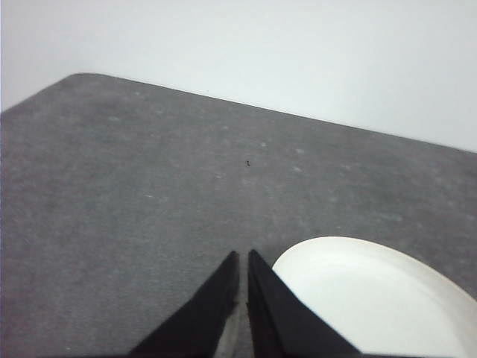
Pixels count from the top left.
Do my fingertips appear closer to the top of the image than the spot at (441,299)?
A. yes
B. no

A.

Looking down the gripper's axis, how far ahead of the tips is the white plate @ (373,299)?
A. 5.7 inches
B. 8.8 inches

A.

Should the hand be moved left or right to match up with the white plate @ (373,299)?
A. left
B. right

B.

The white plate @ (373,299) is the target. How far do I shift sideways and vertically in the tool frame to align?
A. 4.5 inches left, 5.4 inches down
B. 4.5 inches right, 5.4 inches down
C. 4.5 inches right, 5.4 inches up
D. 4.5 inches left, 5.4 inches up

B.

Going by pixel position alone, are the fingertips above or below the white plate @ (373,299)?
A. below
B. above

B.

